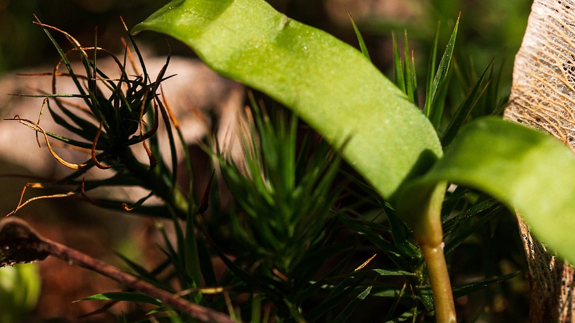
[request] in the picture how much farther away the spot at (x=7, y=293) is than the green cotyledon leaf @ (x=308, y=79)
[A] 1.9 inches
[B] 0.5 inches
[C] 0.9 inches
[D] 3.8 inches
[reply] C
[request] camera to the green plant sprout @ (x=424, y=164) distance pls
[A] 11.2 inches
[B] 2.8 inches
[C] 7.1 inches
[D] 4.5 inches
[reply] B
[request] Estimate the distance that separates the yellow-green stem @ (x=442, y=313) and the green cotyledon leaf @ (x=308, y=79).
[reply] 0.7 inches
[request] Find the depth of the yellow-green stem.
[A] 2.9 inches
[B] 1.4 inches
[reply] A
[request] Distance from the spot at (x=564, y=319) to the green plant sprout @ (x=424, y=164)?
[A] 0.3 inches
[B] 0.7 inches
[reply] B
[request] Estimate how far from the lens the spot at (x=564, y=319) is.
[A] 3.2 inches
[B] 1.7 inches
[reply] A
